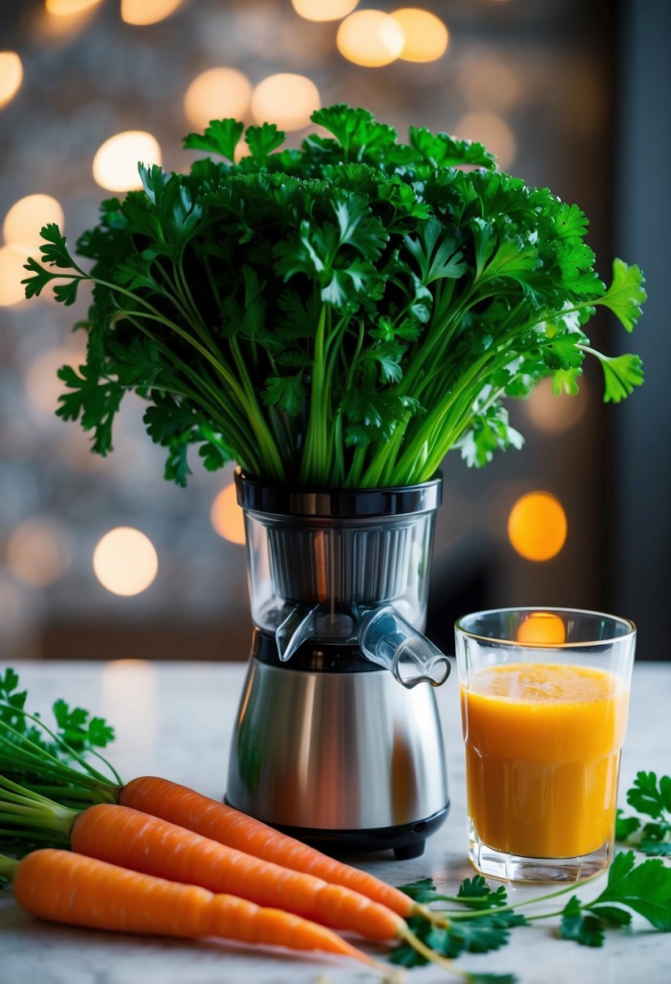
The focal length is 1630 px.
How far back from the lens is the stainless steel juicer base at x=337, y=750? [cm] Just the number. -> 74.1
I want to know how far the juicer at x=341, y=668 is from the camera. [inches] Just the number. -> 29.3
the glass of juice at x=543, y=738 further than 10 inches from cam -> Yes
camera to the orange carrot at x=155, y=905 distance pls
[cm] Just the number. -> 67.4
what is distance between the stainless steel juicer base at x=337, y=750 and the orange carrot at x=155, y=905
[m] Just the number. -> 0.114
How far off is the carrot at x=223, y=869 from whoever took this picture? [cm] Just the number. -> 69.9
